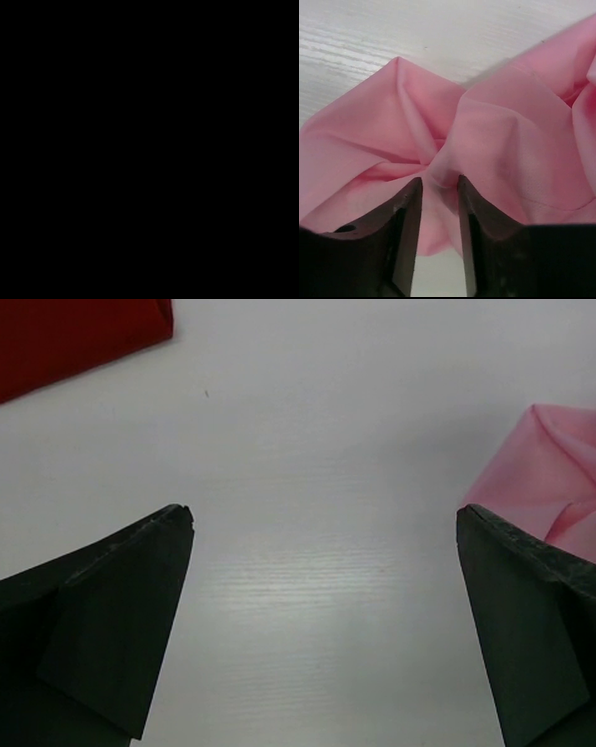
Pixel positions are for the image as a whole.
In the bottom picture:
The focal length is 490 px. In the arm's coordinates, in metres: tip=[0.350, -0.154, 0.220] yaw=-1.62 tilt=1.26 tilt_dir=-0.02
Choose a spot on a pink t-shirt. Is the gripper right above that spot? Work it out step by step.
Pink t-shirt: pixel (560, 479)
Where the gripper would land: (364, 587)
Error right in the image ≈ 0.138 m
Error up in the image ≈ 0.068 m
Image right, in the arm's axes = (cos(yaw), sin(yaw)) = (cos(-1.62), sin(-1.62)) = (-0.049, -0.999)
Image up, in the arm's axes = (-sin(yaw), cos(yaw)) = (0.999, -0.049)
Move = error right × image right + error up × image up = 0.138 × (-0.049, -0.999) + 0.068 × (0.999, -0.049) = (0.061, -0.141) m
Goal = tip + move = (0.350, -0.154) + (0.061, -0.141) = (0.411, -0.295) m
Length of the move = √(0.061² + (-0.141)²) = 0.154 m
Lined up (within 0.02 m)? 0.154 ≥ 0.02, so no
